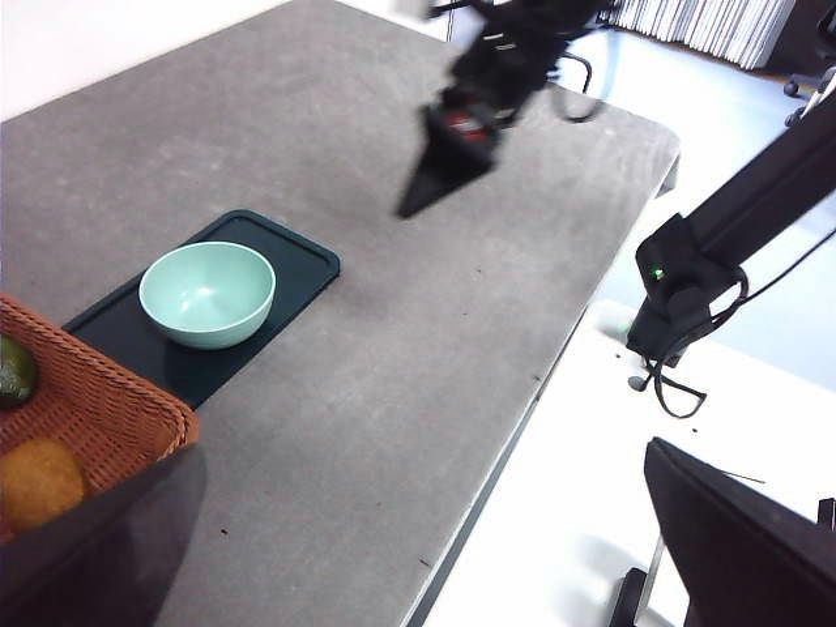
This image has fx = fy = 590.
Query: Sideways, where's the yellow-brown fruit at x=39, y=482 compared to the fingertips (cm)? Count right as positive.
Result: -27.2
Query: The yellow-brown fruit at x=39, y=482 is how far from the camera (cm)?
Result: 41.6
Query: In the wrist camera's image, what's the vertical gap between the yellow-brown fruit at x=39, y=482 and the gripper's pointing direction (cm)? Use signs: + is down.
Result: +18.5
